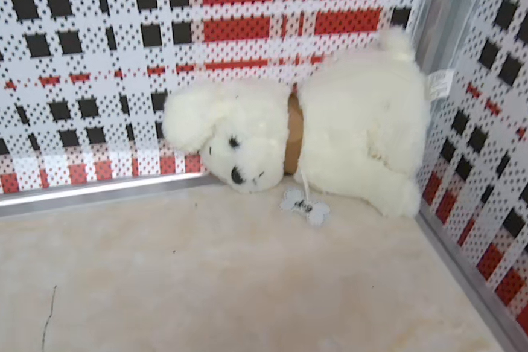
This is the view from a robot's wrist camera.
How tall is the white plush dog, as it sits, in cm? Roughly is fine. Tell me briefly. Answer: In this pose, the height of the white plush dog is 13 centimeters.
